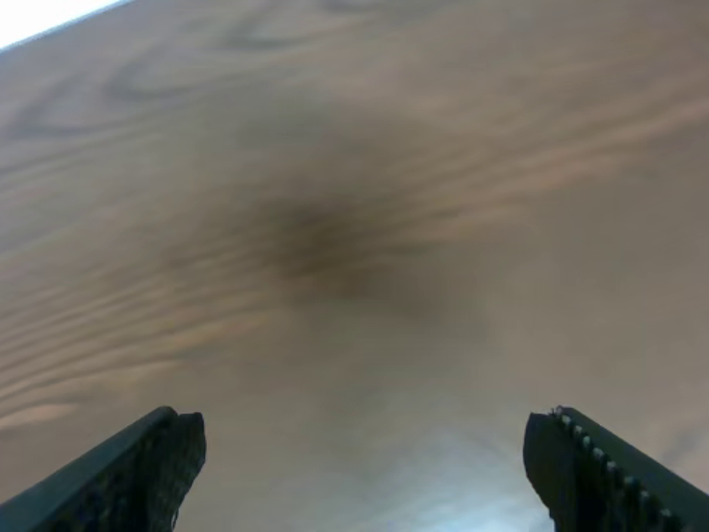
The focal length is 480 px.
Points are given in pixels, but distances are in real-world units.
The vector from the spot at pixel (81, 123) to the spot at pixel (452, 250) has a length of 33.1 cm.
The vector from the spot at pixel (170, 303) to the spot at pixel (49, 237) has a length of 12.1 cm.
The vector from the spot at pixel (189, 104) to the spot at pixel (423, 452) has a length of 33.1 cm.
